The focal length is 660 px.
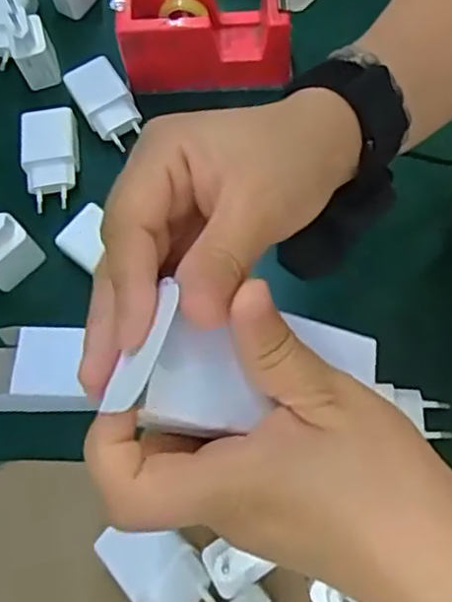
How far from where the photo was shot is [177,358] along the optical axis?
21.4cm

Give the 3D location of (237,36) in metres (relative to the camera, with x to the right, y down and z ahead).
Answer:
(0.009, -0.210, 0.497)

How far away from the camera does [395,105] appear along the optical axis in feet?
0.85

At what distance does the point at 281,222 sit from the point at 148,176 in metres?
0.05

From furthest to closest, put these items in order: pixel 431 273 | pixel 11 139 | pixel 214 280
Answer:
pixel 11 139 > pixel 431 273 > pixel 214 280

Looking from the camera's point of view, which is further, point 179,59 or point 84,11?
point 84,11

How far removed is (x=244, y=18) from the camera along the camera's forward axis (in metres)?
0.49

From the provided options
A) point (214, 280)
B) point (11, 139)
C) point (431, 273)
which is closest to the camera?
point (214, 280)

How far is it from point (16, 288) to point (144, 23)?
211mm

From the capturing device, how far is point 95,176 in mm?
500

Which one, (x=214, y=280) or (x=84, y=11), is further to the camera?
(x=84, y=11)

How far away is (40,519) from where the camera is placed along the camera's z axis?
0.48 meters

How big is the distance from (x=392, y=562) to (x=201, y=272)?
0.10m

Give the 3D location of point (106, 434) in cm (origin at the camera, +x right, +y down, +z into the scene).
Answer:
(-3.5, 3.8, 20.6)

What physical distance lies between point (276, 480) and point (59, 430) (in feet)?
0.92

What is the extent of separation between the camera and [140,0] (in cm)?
47.1

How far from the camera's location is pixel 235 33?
0.50 m

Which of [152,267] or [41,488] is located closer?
[152,267]

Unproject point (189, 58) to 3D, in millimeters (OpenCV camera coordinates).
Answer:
(-29, -188, 488)

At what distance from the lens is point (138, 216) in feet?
0.69

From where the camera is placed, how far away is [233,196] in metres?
0.22
